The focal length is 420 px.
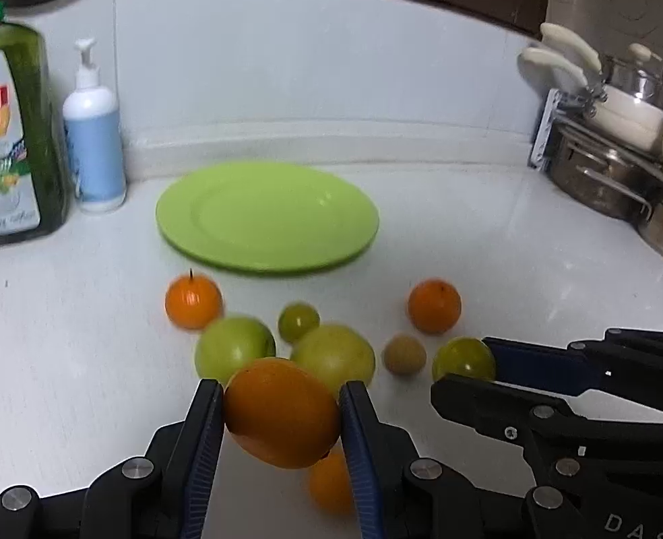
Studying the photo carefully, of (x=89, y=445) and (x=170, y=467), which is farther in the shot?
(x=89, y=445)

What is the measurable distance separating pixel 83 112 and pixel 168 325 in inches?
9.17

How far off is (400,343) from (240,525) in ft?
0.498

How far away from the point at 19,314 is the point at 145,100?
0.297 meters

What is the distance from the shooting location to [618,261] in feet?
1.609

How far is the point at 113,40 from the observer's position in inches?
14.58

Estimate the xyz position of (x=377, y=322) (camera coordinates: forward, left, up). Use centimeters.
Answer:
(31.8, -3.6, -4.1)

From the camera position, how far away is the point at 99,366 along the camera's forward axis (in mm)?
239

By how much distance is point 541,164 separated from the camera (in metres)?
0.734

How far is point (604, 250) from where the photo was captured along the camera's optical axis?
507 millimetres

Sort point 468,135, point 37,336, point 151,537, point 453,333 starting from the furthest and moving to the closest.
point 468,135
point 453,333
point 37,336
point 151,537

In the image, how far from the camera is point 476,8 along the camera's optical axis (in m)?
0.598

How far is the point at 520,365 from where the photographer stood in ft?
0.527

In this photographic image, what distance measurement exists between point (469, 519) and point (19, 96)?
1.344 ft

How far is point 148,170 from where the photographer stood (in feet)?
1.543

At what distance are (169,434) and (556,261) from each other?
481 mm

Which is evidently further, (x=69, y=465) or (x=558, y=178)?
(x=558, y=178)

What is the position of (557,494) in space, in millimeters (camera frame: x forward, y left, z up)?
(67, -48, -45)

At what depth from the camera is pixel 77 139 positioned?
33.8 cm

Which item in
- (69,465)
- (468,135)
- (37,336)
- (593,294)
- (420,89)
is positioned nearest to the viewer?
(69,465)

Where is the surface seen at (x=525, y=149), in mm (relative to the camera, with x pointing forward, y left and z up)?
(727, -385, 235)

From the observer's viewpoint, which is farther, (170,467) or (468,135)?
(468,135)

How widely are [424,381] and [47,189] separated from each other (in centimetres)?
38.0
